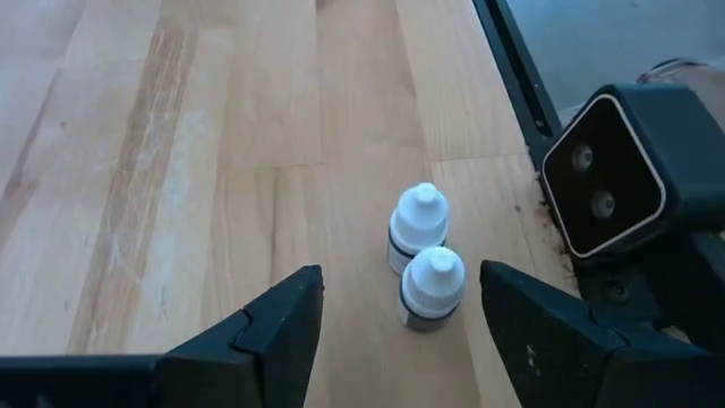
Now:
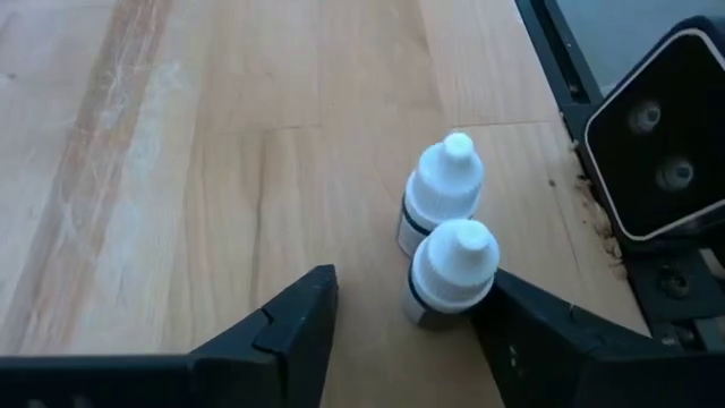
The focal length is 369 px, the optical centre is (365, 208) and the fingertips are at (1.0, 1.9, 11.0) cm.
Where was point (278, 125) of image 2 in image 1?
[287, 163]
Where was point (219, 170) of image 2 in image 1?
[238, 203]
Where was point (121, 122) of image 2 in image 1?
[156, 163]
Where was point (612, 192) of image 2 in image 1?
[563, 217]
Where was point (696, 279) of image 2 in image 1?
[633, 288]
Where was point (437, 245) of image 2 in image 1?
[418, 267]
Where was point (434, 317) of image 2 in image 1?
[419, 321]
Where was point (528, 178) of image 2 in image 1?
[498, 204]
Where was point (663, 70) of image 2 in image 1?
[592, 123]
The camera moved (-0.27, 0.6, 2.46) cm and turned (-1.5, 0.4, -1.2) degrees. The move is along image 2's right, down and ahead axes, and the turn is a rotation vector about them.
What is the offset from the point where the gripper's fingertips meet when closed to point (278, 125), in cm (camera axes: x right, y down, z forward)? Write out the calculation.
In image 1: (287, 163)
Lens distortion: small
With the camera's turn undone = (287, 163) rotated by (1.5, -0.4, 1.2) degrees = (285, 151)
Shift in y = 151 - 125 = 26 px
Pixels from centre = 151 - 208 = -57 px
Depth = (focal length * move down - pixels from centre * move ahead) / shift = (369 * 0.6 - (-57) * 2.46) / 26 = (221.4 - (-140.22)) / 26 = 361.62 / 26 = 13.9 cm
Right of the camera = (x - centre x) * depth / focal length = (278 - 365) * 13.9 / 369 = -3.3 cm
Down from the camera = (y - centre y) * depth / focal length = (125 - 208) * 13.9 / 369 = -3.1 cm
From the fingertips = (right, down, depth) - fingertips = (-3.3, -3.1, 13.9) - (1.0, 1.9, 11.0) = (-4.3, -5.0, 2.9) cm
Is that point where the fingertips would close? no
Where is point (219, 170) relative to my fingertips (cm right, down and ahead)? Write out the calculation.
In image 1: (238, 203)
Lens distortion: small
With the camera's turn undone = (238, 203) rotated by (1.5, -0.4, 1.2) degrees = (235, 191)
Shift in y = 191 - 170 = 21 px
Pixels from centre = 191 - 208 = -17 px
Depth = (focal length * move down - pixels from centre * move ahead) / shift = (369 * 0.6 - (-17) * 2.46) / 21 = (221.4 - (-41.82)) / 21 = 263.22 / 21 = 12.5 cm
Right of the camera = (x - centre x) * depth / focal length = (219 - 365) * 12.5 / 369 = -4.9 cm
Down from the camera = (y - centre y) * depth / focal length = (170 - 208) * 12.5 / 369 = -1.3 cm
From the fingertips = (right, down, depth) - fingertips = (-4.9, -1.3, 12.5) - (1.0, 1.9, 11.0) = (-5.9, -3.2, 1.5) cm
Is that point where the fingertips would close? no
